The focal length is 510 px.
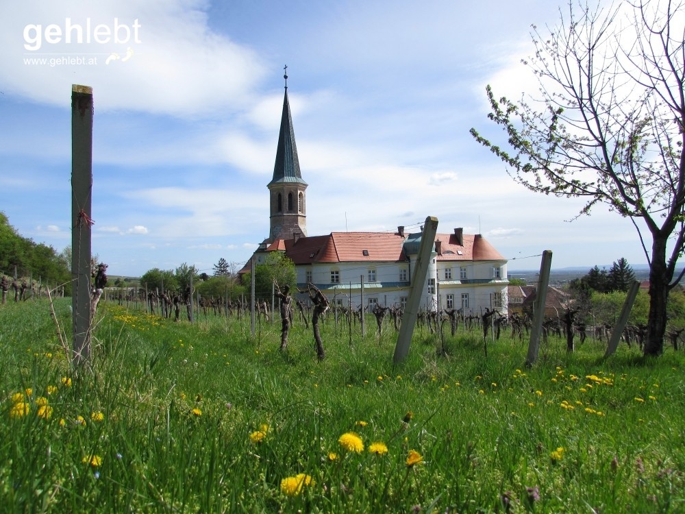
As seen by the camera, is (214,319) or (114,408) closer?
(114,408)

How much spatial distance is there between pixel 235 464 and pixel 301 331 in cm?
1232

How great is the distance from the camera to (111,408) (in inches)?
91.4

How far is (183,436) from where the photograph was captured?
2.15 m

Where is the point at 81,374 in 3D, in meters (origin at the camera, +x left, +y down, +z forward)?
(1.48, 0.67, 2.91)

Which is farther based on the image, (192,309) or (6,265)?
(6,265)

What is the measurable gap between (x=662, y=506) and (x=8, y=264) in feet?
199

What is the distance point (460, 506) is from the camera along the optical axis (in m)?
1.97

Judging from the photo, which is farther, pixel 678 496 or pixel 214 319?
pixel 214 319

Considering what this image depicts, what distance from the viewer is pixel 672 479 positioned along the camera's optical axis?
7.53 feet

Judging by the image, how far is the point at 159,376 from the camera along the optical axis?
13.9ft

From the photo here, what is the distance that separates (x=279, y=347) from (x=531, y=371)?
4.97 metres

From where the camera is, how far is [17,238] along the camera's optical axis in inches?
2224

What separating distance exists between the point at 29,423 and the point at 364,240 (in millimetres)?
66840

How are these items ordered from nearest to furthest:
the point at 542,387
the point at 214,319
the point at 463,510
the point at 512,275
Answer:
the point at 463,510, the point at 542,387, the point at 512,275, the point at 214,319

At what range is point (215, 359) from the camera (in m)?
7.36

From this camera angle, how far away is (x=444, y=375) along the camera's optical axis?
5.94m

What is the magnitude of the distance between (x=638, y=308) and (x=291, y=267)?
37.7 metres

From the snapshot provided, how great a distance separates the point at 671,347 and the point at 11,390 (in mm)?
15973

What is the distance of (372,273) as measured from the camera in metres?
66.2

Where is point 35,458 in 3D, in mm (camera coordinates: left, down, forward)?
(904, 594, 1510)

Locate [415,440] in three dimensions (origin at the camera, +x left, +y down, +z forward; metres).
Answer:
(-0.38, 0.96, 2.69)

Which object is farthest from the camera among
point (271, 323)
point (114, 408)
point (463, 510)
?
point (271, 323)
